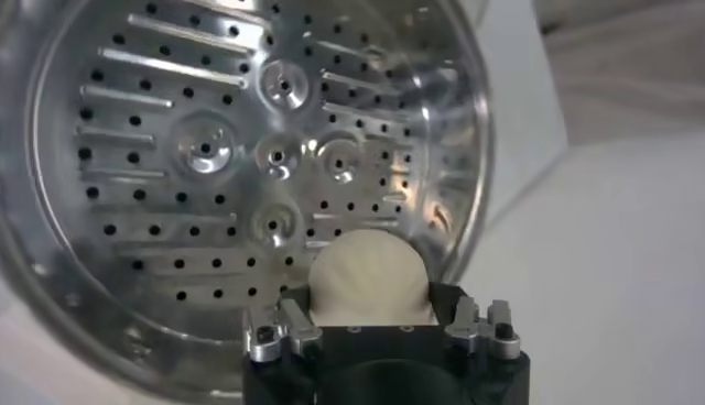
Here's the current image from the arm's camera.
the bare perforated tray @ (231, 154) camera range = 26cm.
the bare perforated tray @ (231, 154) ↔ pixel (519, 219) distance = 49cm.
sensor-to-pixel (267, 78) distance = 26cm.
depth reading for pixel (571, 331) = 40cm.
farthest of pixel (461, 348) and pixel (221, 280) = Pixel (221, 280).
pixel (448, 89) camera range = 29cm.
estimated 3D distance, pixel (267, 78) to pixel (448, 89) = 14cm.
